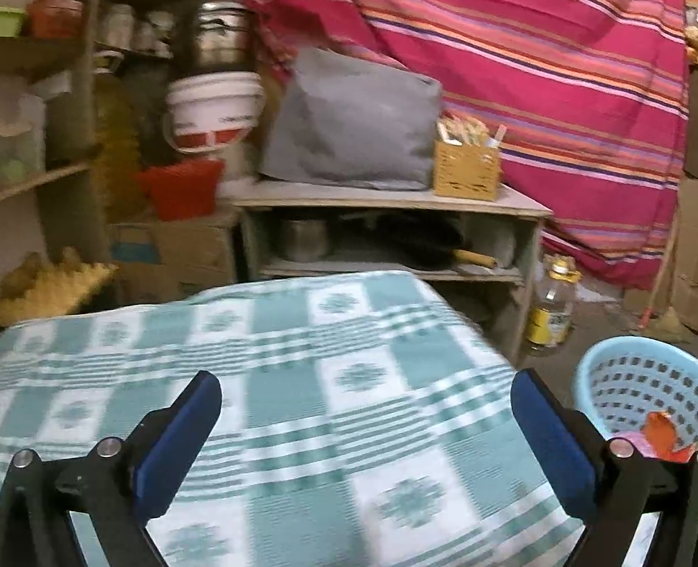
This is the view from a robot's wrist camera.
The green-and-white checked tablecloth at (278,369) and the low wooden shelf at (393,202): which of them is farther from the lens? the low wooden shelf
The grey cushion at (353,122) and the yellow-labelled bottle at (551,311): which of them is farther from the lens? the yellow-labelled bottle
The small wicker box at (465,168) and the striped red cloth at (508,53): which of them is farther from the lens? the striped red cloth
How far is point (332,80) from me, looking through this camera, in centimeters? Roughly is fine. 79 cm
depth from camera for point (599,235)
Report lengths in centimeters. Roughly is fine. 115 cm
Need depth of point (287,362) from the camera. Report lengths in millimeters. 377 mm
